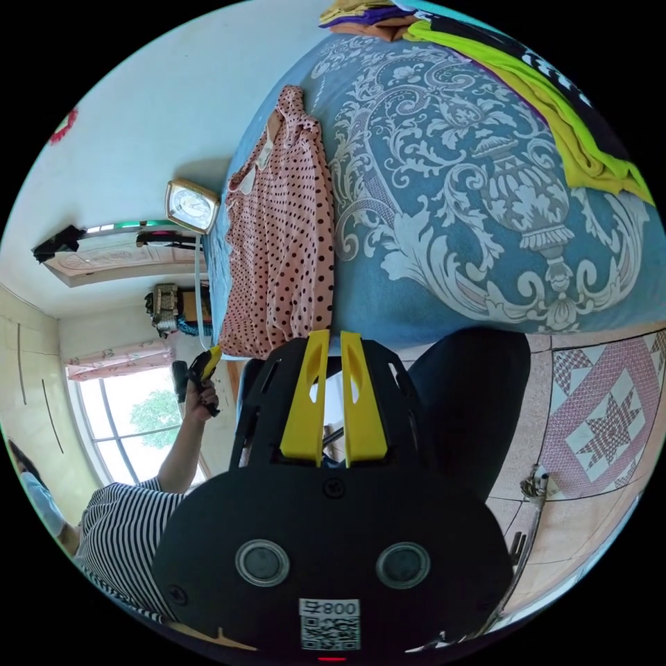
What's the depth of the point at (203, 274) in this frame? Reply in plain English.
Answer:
The depth is 226.9 centimeters.
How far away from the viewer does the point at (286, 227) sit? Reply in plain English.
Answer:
34.9 centimeters from the camera.
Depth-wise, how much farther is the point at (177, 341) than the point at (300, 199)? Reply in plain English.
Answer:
256.1 centimeters more distance.
